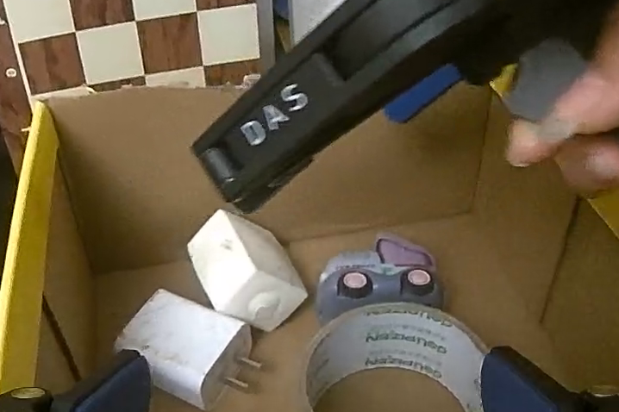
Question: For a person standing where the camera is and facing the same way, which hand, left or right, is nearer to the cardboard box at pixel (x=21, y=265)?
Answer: left

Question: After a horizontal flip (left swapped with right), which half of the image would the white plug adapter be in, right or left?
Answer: right

